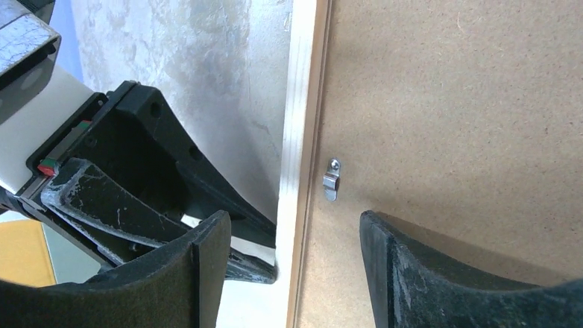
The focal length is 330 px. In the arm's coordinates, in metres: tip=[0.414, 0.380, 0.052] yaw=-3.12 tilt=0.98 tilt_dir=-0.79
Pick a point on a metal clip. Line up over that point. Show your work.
Metal clip: at (332, 181)
Spot straight below the gripper: (333, 204)
Gap right in the image ≈ 0.001 m
Gap up in the image ≈ 0.013 m
Image right, in the arm's axes = (cos(yaw), sin(yaw)) = (cos(-3.12), sin(-3.12)) = (-1.000, -0.022)
Image up, in the arm's axes = (-sin(yaw), cos(yaw)) = (0.022, -1.000)
Move = gap right * image right + gap up * image up = 0.001 * (-1.000, -0.022) + 0.013 * (0.022, -1.000) = (-0.001, -0.013) m
Goal = tip + move = (0.414, 0.380) + (-0.001, -0.013) = (0.413, 0.367) m
Length of the move = sqrt((-0.001)^2 + (-0.013)^2) = 0.013 m
Already lined up (within 0.02 m)? 0.013 < 0.02, so yes
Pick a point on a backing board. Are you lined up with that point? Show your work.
Backing board: at (461, 112)
Spot straight below the gripper: (333, 204)
Gap right in the image ≈ 0.057 m
Gap up in the image ≈ 0.048 m
Image right, in the arm's axes = (cos(yaw), sin(yaw)) = (cos(-3.12), sin(-3.12)) = (-1.000, -0.022)
Image up, in the arm's axes = (-sin(yaw), cos(yaw)) = (0.022, -1.000)
Move = gap right * image right + gap up * image up = 0.057 * (-1.000, -0.022) + 0.048 * (0.022, -1.000) = (-0.056, -0.049) m
Goal = tip + move = (0.414, 0.380) + (-0.056, -0.049) = (0.358, 0.331) m
Length of the move = sqrt((-0.056)^2 + (-0.049)^2) = 0.074 m
Lined up (within 0.02 m)? 0.074 >= 0.02, so no
